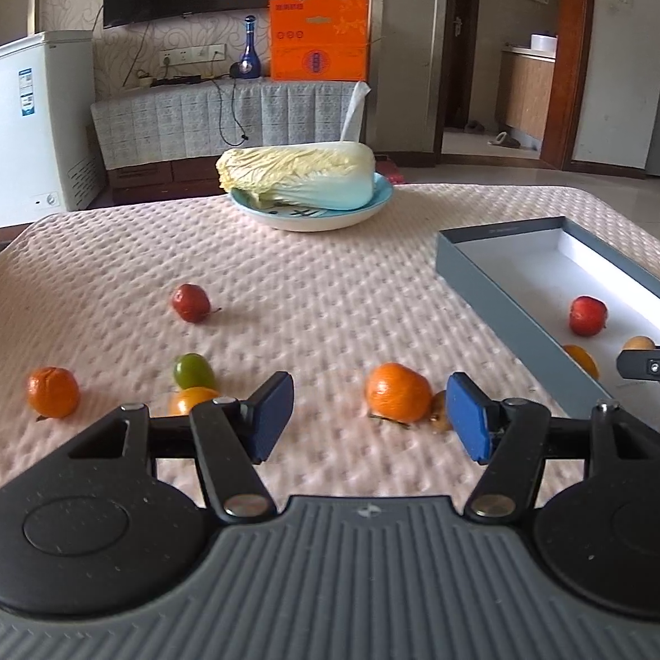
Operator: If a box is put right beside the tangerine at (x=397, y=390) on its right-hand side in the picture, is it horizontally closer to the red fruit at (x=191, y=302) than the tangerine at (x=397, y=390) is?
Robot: No
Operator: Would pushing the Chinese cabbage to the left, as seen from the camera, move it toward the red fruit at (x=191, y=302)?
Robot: Yes
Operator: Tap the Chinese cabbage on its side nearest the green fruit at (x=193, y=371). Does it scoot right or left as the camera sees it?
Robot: Right
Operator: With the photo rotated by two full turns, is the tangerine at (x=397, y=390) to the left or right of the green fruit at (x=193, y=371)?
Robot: Right
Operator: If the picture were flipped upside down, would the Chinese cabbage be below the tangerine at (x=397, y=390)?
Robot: Yes
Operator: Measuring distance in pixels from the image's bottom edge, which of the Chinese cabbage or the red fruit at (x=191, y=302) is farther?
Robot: The Chinese cabbage
